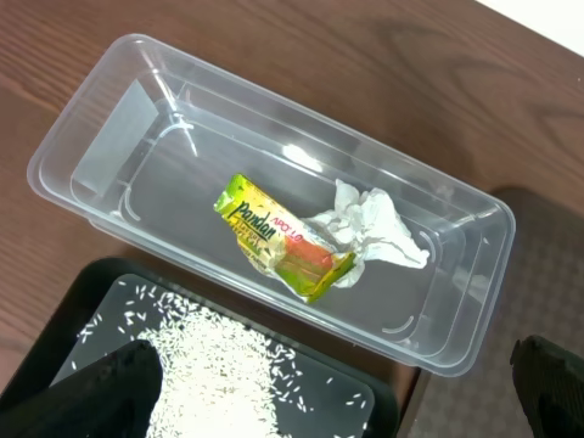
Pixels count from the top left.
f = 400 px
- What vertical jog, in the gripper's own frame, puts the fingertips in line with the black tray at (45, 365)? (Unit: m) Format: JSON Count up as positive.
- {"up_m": -0.162}
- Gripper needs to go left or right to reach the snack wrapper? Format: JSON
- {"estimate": "left"}
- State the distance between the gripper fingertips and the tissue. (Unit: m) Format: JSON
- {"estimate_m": 0.247}
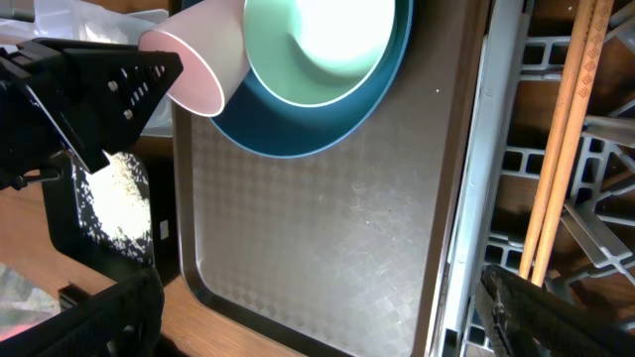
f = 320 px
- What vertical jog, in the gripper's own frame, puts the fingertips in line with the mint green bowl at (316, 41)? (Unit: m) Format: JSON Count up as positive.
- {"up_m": 0.063}
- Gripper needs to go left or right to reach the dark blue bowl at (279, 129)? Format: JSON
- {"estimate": "left"}
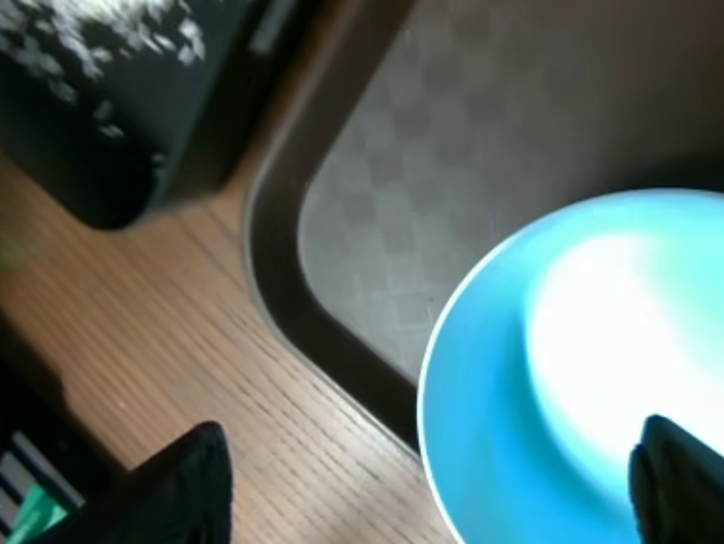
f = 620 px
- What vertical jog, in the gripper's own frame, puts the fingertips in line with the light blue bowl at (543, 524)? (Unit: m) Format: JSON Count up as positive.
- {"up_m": -0.076}
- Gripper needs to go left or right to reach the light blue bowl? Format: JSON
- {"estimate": "right"}
